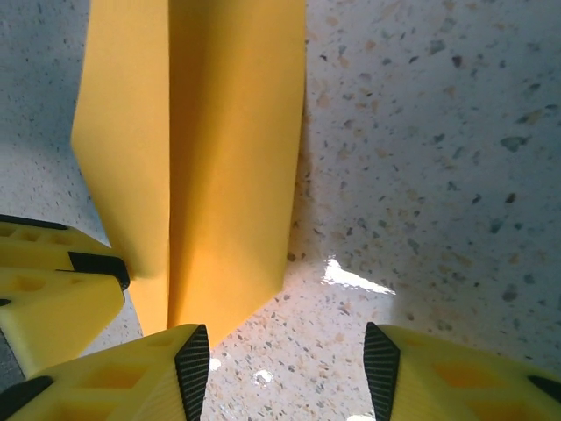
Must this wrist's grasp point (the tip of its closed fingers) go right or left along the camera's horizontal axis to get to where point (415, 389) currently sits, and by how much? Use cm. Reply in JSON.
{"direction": "right", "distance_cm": 2.2}

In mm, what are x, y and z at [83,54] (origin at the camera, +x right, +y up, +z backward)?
(-98, 79, -169)

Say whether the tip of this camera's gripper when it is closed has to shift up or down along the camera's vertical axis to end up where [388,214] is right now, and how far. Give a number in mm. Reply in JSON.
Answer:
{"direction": "up", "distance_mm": 35}

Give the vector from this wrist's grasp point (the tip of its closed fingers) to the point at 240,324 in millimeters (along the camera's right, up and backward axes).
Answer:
(-19, -12, -51)

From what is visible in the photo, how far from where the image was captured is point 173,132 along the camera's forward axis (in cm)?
12.1

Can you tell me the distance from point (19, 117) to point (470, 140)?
0.290 metres

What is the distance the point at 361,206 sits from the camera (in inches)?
3.79

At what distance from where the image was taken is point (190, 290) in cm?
14.6

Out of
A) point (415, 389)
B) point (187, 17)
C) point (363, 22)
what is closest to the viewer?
point (415, 389)

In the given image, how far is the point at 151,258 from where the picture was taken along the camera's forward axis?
0.145m

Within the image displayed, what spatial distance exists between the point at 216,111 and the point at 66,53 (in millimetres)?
123

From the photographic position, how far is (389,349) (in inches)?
2.93

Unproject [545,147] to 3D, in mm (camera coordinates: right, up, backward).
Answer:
(53, 13, -68)

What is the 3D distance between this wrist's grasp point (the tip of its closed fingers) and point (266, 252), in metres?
0.036

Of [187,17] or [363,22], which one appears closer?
[363,22]

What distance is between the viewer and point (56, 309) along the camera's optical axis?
0.365ft

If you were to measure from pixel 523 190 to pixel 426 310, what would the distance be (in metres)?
0.039

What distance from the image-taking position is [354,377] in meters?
0.113

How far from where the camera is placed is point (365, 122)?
0.090m

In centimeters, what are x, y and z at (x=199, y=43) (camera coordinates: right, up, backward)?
(-2.7, 5.5, -11.0)

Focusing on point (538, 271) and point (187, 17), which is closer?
point (538, 271)

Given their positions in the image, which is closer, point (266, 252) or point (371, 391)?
point (371, 391)

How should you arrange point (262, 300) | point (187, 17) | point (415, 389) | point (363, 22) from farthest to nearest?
point (262, 300)
point (187, 17)
point (363, 22)
point (415, 389)

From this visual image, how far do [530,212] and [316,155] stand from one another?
0.055 meters

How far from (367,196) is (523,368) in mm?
51

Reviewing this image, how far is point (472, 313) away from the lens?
85 millimetres

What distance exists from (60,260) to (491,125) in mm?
155
